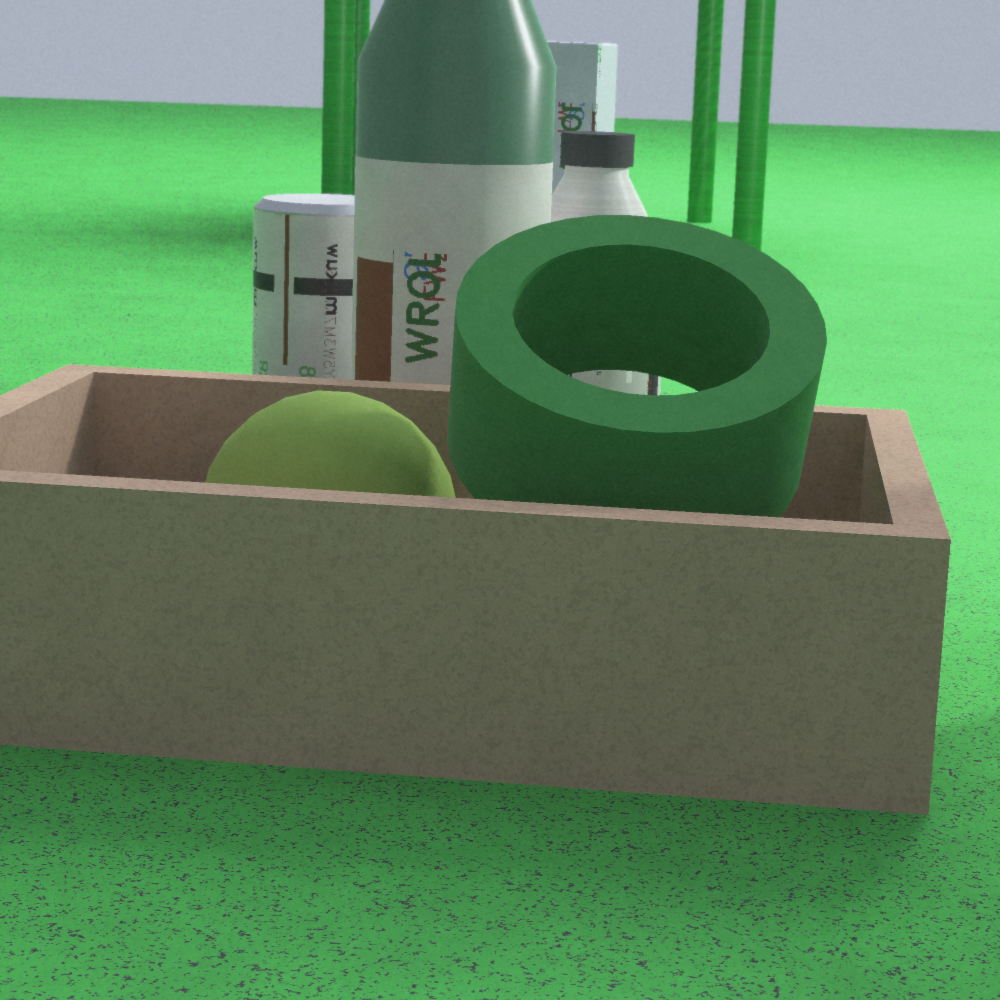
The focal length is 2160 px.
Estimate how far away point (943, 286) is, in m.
1.83
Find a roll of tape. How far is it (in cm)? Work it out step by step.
Location: (643, 323)
Edge pixels: (452, 351), (820, 373)
Size in the image = √((820 − 452)² + (373 − 351)²) = 369 px
True size ≈ 10.6 cm
Depth = focal length × true size ÷ size in the image = 2160 × 10.6 ÷ 369 = 62.0 cm
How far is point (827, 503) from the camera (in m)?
0.75
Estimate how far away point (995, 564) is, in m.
0.85
